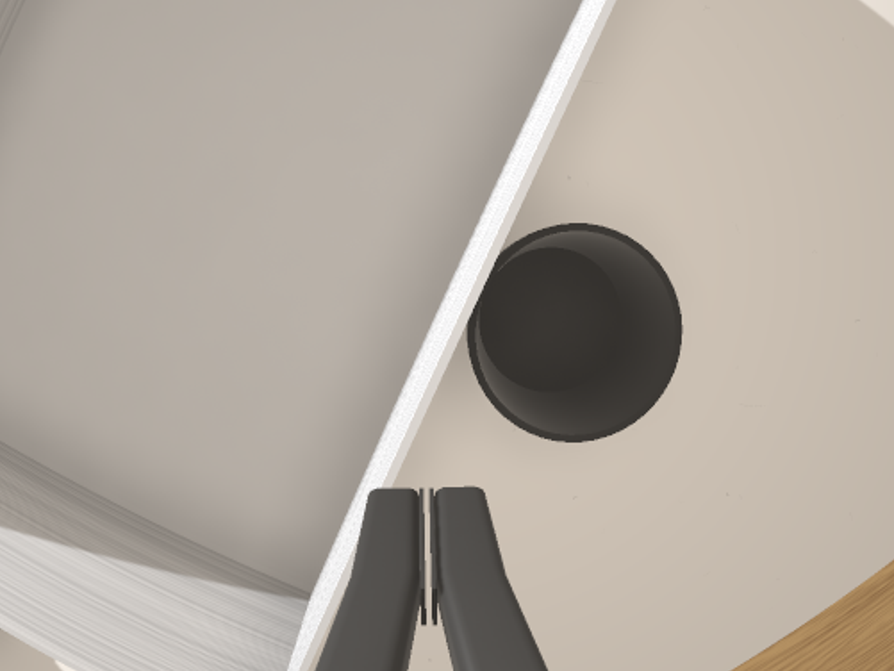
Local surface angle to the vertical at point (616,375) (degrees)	8 deg
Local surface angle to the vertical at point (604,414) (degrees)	3 deg
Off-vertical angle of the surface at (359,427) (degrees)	90 deg
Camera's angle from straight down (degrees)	7 deg
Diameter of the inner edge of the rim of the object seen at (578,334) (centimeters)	7.7 centimeters
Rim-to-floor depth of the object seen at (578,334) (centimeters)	5.5 centimeters
